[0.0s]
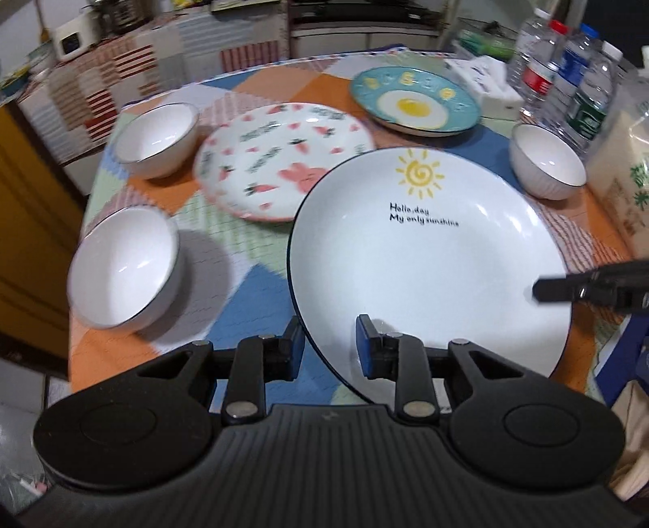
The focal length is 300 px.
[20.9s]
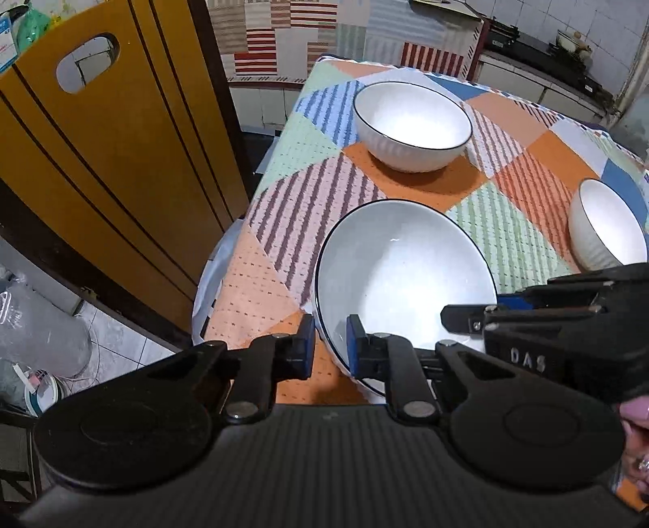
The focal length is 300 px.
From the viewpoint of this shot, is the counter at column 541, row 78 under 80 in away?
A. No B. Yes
B.

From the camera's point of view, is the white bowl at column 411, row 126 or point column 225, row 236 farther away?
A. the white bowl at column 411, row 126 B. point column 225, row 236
B.

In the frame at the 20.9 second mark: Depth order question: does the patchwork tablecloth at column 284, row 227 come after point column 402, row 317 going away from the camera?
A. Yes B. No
A.

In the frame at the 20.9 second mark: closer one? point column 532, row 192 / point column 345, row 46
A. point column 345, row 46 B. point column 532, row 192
B.

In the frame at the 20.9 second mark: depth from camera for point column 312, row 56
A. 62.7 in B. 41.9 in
B.

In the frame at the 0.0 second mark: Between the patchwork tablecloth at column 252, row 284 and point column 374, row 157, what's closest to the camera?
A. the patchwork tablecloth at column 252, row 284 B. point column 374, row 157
B.

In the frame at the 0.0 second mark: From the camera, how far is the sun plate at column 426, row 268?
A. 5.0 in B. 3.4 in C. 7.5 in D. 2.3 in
C.

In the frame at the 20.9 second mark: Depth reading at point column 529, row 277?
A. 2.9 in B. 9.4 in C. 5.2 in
B.

